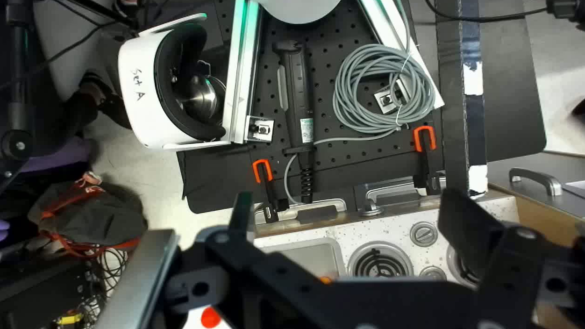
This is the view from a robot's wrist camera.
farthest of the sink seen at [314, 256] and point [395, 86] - the sink seen at [314, 256]
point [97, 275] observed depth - 1.469 metres
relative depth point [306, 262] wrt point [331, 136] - 0.209 metres
